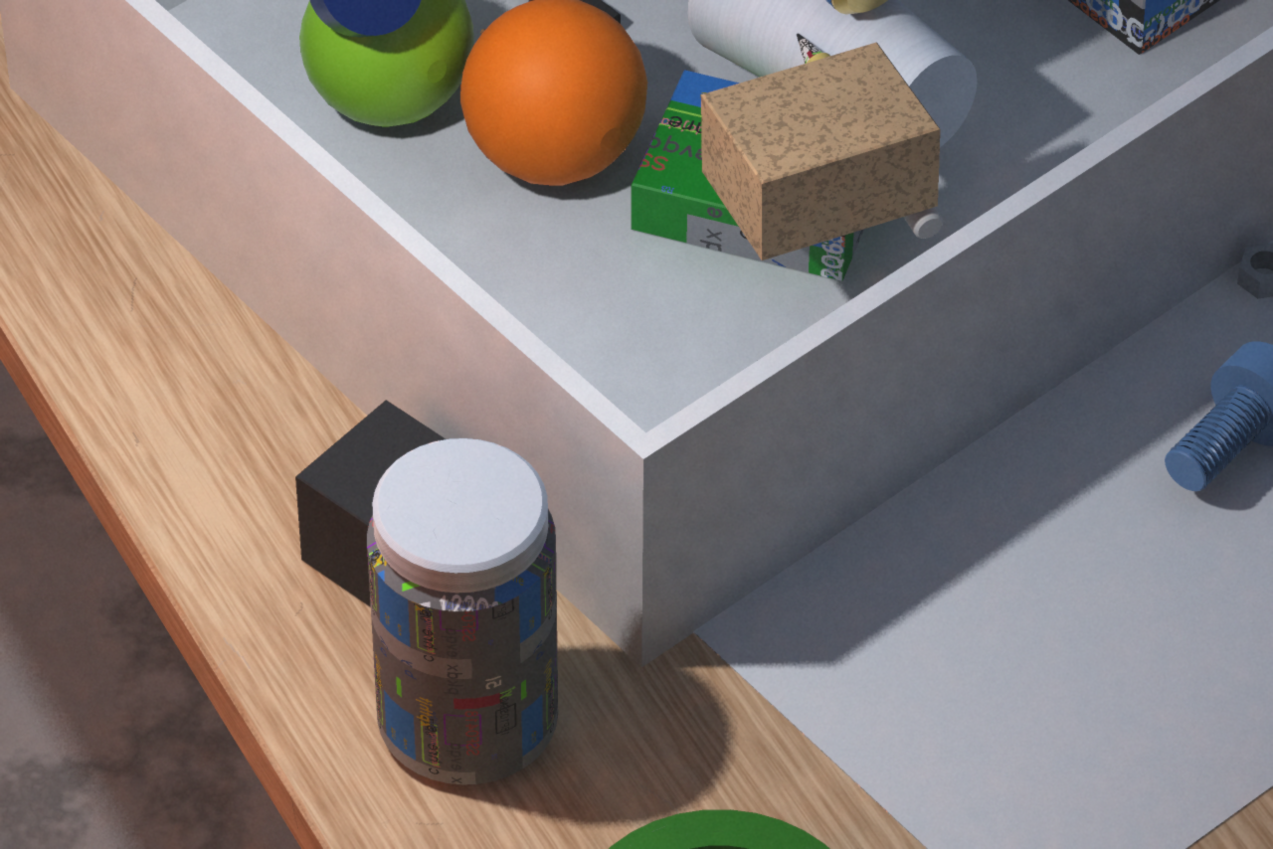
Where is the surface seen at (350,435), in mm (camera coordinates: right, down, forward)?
(-107, 4, 1865)

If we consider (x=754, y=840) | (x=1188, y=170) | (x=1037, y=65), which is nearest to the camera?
(x=754, y=840)

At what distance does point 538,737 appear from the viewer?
1814 mm

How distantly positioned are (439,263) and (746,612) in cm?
17.9

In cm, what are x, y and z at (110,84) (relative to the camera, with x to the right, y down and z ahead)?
(-20.8, -13.5, 197.1)

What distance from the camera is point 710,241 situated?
6.525ft

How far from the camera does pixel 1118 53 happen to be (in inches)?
81.37

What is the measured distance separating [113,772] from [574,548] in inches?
33.77

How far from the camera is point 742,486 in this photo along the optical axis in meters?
1.827

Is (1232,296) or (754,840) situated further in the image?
(1232,296)

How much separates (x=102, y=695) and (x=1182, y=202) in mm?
942

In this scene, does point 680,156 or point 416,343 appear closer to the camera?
point 416,343

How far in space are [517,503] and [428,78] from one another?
0.307 metres

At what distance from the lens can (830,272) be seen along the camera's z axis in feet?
6.494

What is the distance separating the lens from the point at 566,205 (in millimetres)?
2009

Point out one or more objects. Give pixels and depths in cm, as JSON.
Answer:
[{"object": "box", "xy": [819, 150], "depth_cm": 186.6}]

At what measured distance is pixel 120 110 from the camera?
1.976 meters

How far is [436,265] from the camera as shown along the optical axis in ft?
5.996
